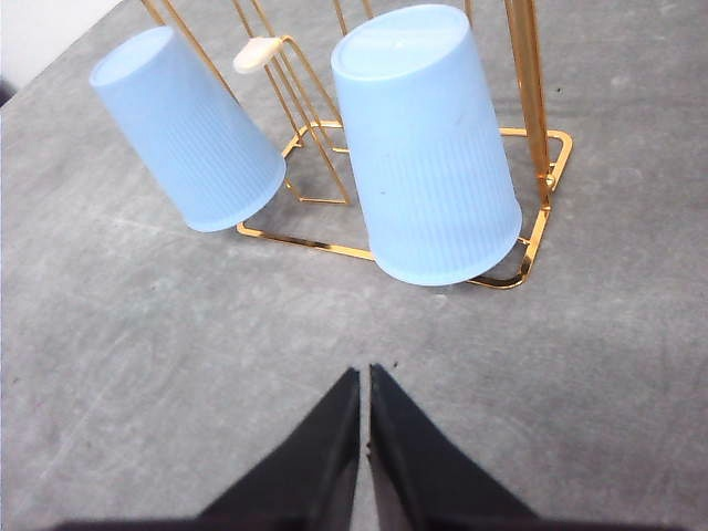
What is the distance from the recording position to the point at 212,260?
38.4 centimetres

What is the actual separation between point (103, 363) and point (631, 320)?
338 mm

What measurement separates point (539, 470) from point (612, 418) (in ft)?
0.133

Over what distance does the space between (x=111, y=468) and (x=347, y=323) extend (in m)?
0.166

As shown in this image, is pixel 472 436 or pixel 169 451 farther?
pixel 169 451

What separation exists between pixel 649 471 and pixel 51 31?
3.625ft

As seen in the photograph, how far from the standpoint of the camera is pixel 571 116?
1.136 feet

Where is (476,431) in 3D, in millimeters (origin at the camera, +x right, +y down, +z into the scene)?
(55, 82, 243)

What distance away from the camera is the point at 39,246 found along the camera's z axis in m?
0.481

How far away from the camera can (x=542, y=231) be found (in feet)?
0.976

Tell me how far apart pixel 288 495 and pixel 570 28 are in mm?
437

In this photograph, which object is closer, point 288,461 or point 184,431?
point 288,461

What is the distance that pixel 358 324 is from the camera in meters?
0.303

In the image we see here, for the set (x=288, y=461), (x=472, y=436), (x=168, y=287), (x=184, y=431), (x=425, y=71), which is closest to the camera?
(x=288, y=461)

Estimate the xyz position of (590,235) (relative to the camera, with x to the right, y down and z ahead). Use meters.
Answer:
(0.129, -0.016, 0.286)

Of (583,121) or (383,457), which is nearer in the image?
(383,457)

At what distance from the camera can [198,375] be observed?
1.056ft

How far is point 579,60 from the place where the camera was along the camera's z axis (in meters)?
0.377

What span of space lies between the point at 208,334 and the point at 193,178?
0.346 ft

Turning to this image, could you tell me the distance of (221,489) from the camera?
0.270 metres

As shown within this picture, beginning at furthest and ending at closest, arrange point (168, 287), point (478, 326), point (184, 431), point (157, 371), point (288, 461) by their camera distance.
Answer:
1. point (168, 287)
2. point (157, 371)
3. point (184, 431)
4. point (478, 326)
5. point (288, 461)

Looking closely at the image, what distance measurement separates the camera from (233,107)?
31.0 cm

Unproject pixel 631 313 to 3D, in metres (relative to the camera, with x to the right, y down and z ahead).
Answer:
(0.134, 0.025, 0.252)
